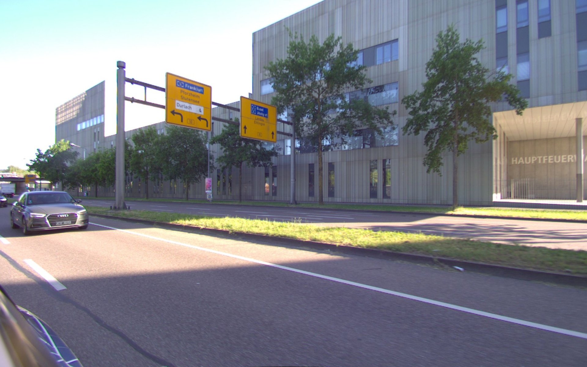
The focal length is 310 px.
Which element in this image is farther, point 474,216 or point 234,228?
point 474,216

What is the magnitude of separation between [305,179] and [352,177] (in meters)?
5.93

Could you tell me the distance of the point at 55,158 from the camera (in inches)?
2591

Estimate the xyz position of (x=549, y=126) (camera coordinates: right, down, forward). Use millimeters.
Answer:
(24511, -5111, 28716)

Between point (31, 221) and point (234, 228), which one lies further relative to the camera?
point (31, 221)

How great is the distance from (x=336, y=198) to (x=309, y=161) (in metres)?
5.37

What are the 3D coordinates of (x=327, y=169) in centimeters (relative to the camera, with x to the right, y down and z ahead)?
(417, -136, 3287)

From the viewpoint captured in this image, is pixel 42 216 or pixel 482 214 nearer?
pixel 42 216

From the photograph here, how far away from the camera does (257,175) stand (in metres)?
39.6

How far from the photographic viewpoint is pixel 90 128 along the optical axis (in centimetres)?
7826

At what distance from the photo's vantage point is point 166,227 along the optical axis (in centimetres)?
1113

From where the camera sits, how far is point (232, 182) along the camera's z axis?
42806 millimetres

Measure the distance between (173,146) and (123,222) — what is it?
87.8ft

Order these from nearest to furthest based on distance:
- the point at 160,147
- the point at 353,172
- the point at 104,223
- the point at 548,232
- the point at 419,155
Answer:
the point at 548,232 < the point at 104,223 < the point at 419,155 < the point at 353,172 < the point at 160,147

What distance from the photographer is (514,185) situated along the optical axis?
37254 millimetres

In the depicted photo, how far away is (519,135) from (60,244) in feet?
148

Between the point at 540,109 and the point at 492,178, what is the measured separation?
5831 millimetres

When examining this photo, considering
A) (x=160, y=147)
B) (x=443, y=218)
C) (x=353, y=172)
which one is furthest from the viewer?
(x=160, y=147)

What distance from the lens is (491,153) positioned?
23552 millimetres

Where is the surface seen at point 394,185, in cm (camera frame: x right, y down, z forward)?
(976, 24, 2833)

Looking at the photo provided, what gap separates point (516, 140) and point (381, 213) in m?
28.1

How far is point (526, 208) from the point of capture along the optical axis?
71.5ft

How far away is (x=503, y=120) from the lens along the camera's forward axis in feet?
86.7
